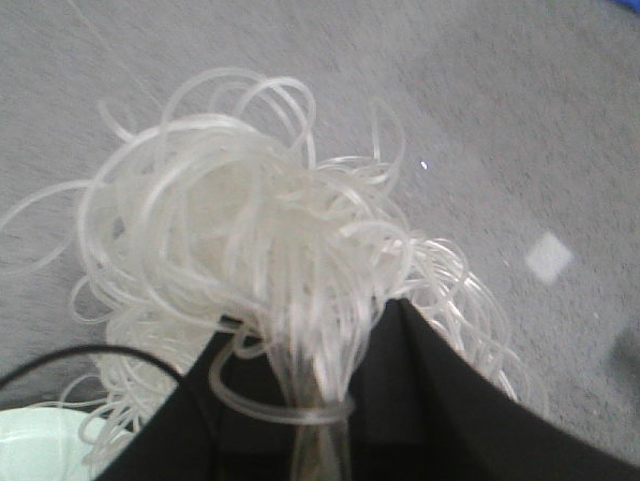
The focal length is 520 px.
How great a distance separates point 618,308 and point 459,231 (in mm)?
158

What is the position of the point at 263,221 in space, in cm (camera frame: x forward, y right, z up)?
(11.3, -1.2, 0.4)

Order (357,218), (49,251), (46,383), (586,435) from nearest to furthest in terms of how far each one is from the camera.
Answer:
(357,218) < (46,383) < (49,251) < (586,435)

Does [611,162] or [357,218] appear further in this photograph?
[611,162]

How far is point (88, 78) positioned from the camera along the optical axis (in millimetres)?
428

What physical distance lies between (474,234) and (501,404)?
40.8cm

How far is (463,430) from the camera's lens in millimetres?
69

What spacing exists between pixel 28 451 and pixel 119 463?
29.7 centimetres

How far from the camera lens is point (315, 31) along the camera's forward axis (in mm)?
516

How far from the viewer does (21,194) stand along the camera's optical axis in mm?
377

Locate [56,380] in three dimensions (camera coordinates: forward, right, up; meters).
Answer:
(0.335, -0.164, -0.087)

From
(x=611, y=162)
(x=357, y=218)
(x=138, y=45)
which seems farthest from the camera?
(x=611, y=162)

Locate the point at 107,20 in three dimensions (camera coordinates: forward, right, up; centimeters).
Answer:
(45.7, -18.7, 19.3)

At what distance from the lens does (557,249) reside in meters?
0.485

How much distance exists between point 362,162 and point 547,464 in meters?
0.412

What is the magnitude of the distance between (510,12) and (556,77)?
0.099 meters

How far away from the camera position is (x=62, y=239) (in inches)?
14.67

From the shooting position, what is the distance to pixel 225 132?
0.131 m

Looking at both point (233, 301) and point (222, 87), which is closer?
point (233, 301)

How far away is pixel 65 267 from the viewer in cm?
36.6

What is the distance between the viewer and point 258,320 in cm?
9.9

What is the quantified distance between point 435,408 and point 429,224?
1.281 ft
